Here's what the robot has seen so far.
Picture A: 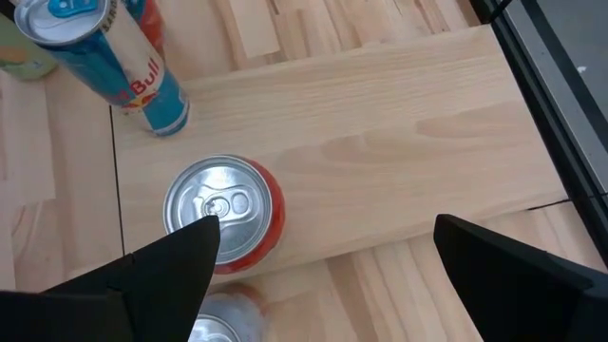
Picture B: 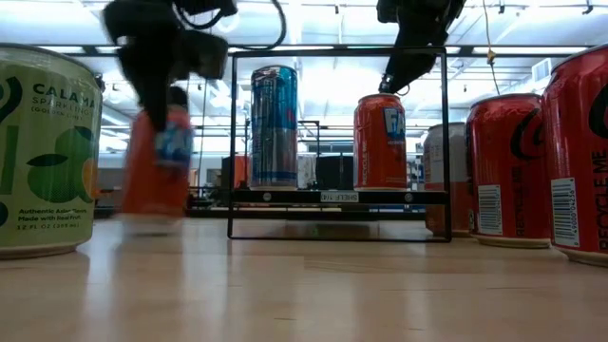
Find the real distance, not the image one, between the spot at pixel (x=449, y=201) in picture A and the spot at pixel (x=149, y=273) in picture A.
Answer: Approx. 277 mm.
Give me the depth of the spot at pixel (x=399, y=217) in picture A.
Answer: Approx. 279 mm.
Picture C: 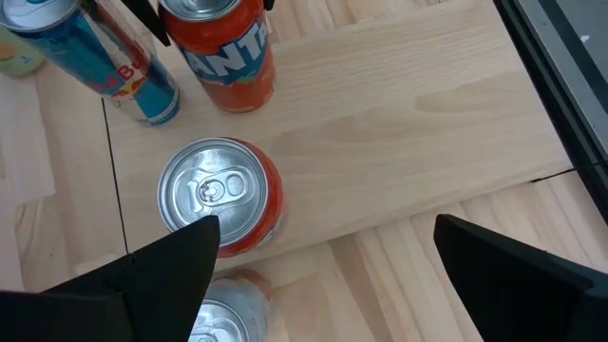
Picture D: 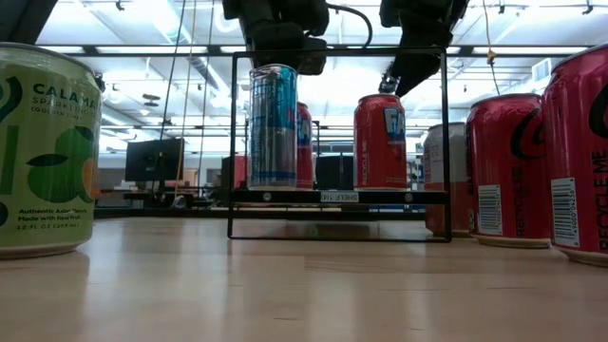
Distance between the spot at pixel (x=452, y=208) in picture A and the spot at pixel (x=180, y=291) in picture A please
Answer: Approx. 266 mm.
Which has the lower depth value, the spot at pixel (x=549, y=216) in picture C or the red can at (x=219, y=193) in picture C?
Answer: The red can at (x=219, y=193) in picture C.
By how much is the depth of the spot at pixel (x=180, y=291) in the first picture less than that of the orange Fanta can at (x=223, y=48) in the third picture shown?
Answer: 113 mm.
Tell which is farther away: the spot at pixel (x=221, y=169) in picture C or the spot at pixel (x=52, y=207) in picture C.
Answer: The spot at pixel (x=52, y=207) in picture C.
